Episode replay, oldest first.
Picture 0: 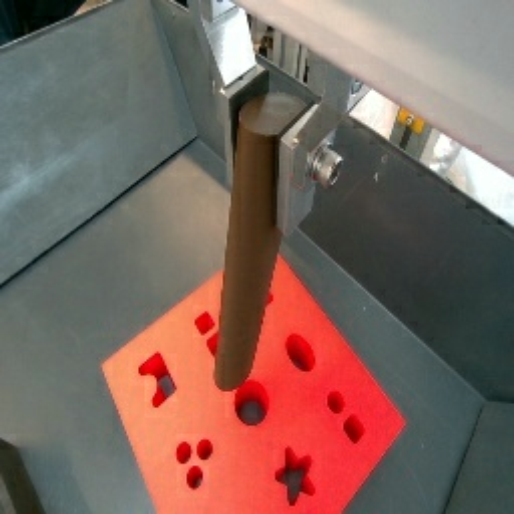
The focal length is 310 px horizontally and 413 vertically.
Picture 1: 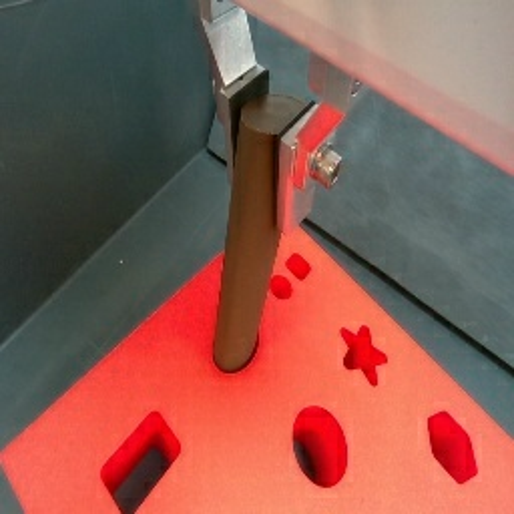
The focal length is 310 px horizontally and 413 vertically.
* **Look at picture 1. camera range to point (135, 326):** 24.7 cm
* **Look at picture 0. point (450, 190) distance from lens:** 34.1 cm
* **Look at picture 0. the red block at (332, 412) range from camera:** 32.1 cm
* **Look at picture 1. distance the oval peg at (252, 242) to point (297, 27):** 7.4 cm
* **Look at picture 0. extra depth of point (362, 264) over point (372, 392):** 10.8 cm
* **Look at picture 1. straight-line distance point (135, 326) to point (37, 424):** 9.3 cm
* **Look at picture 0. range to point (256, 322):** 19.1 cm
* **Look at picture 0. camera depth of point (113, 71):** 50.9 cm
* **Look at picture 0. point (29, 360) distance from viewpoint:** 38.7 cm
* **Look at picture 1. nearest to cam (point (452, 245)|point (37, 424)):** Point (37, 424)
